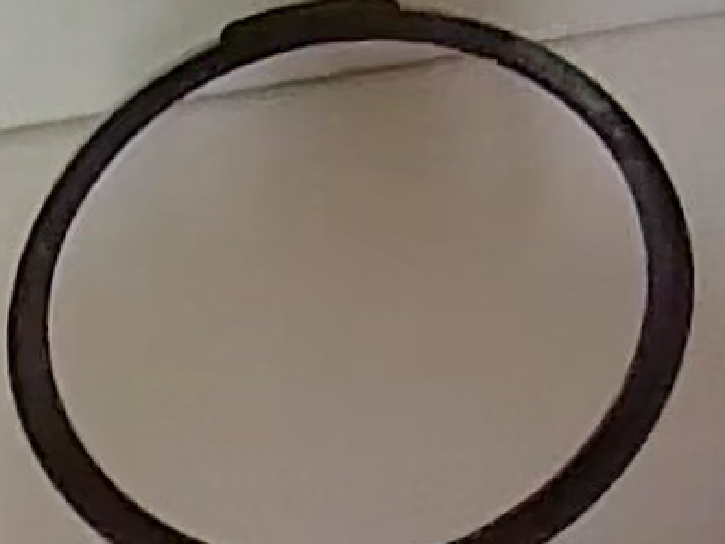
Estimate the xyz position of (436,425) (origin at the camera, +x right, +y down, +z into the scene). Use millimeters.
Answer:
(53, 110, 959)

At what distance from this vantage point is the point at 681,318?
1.749ft

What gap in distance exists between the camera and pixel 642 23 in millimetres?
936

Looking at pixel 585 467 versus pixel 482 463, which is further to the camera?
pixel 482 463

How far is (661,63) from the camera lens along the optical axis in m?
0.92

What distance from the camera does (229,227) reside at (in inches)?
38.29

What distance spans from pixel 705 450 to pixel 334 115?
13.58 inches

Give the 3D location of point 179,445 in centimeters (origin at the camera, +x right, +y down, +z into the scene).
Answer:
(-13.4, 12.7, 97.7)

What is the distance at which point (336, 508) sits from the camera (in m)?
0.97

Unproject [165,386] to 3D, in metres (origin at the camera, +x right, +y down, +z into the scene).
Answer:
(-0.144, 0.084, 0.977)

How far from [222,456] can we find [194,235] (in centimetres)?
16.3

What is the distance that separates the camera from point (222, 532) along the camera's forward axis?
38.30 inches

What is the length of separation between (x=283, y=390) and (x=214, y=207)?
0.465 feet

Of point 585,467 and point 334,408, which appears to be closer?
point 585,467

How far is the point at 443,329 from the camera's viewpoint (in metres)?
0.96

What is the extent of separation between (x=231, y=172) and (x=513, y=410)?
0.26 meters

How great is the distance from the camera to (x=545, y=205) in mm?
926

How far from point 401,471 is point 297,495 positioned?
3.08 inches

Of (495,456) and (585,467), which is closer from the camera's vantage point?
(585,467)

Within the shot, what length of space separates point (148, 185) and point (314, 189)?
0.389 feet

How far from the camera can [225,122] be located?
37.75 inches
